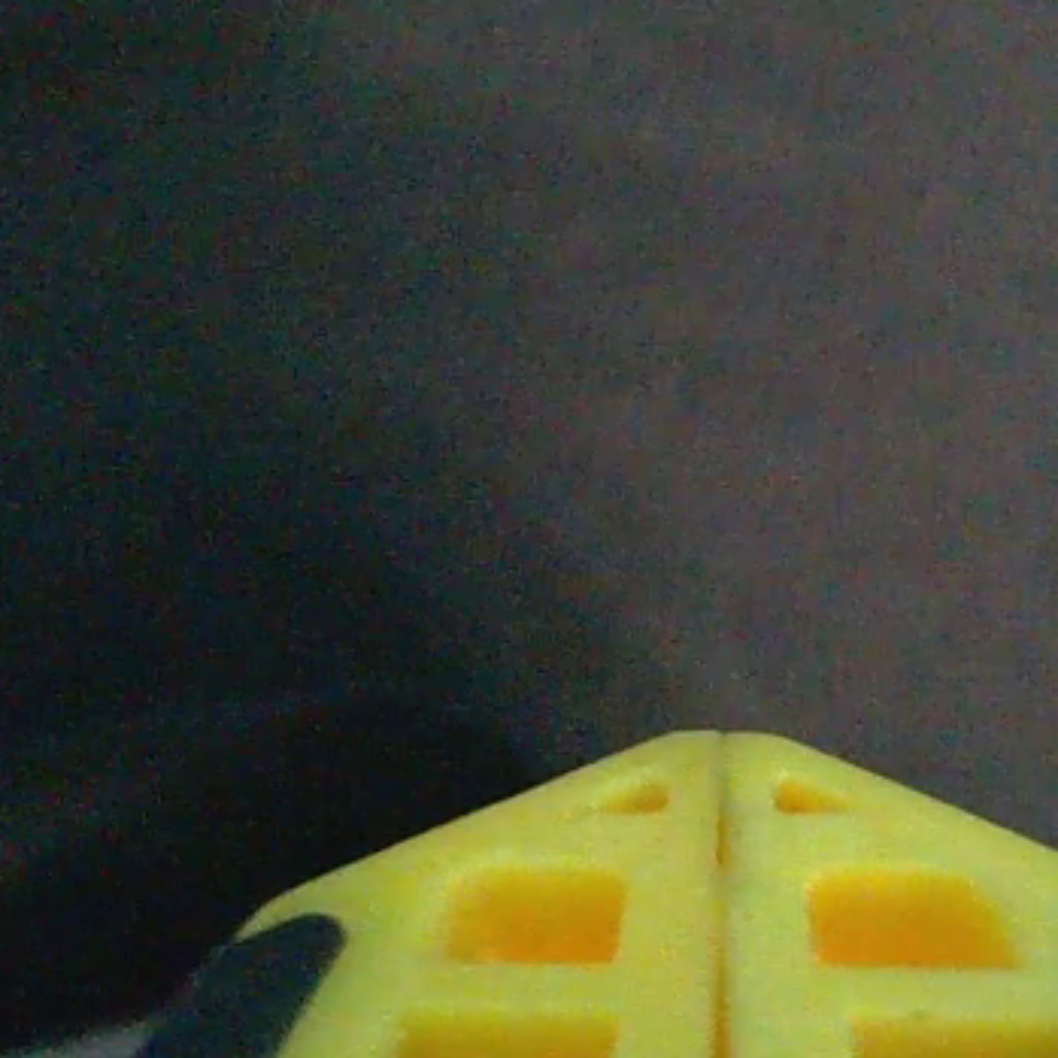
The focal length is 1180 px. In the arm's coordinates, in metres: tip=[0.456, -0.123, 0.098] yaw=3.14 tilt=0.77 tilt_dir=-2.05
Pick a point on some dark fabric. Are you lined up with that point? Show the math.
Dark fabric: pixel (589, 198)
Spot straight below the gripper: (491, 708)
Error right in the picture: about 0.013 m
Error up in the picture: about 0.076 m
Picture right, in the arm's axes = (cos(yaw), sin(yaw)) = (cos(3.14), sin(3.14)) = (-1.000, 0.002)
Picture up, in the arm's axes = (-sin(yaw), cos(yaw)) = (-0.002, -1.000)
Move = error right * picture right + error up * picture up = 0.013 * (-1.000, 0.002) + 0.076 * (-0.002, -1.000) = (-0.013, -0.076) m
Target = tip + move = (0.456, -0.123) + (-0.013, -0.076) = (0.443, -0.199) m
Distance to move = sqrt((-0.013)^2 + (-0.076)^2) = 0.077 m
Lined up (within 0.02 m)? 0.077 >= 0.02, so no
